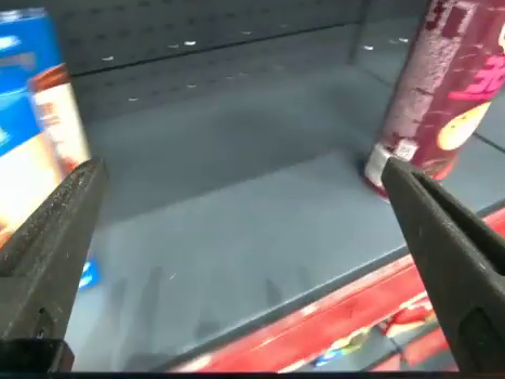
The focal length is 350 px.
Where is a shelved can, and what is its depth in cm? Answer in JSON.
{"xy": [480, 23], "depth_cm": 20.9}
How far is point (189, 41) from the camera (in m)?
0.398
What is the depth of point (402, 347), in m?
0.551
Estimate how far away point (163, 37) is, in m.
0.381
